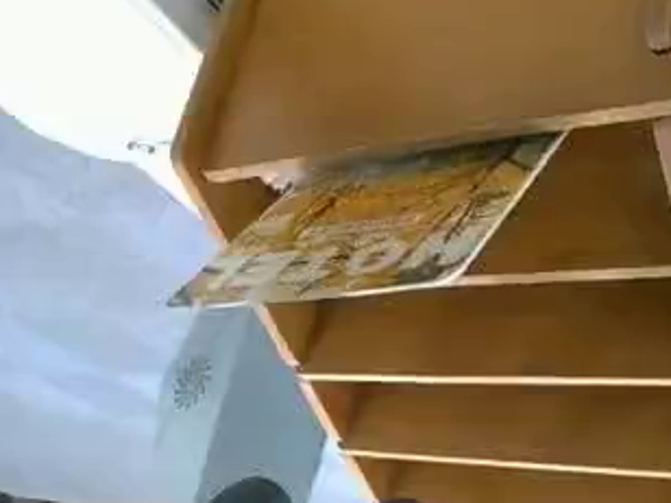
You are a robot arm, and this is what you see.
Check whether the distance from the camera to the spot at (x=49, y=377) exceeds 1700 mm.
yes

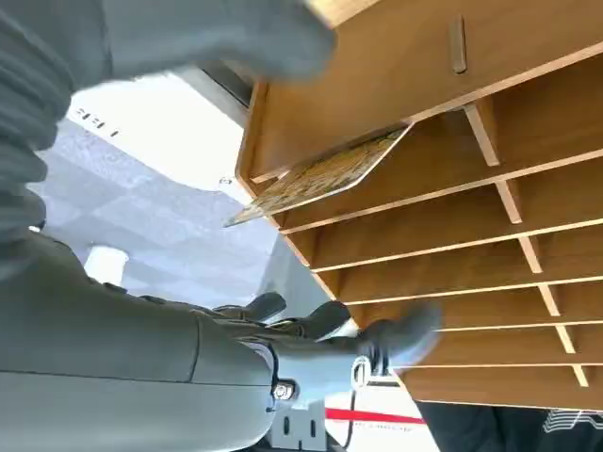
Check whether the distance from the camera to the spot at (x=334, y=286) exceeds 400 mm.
no

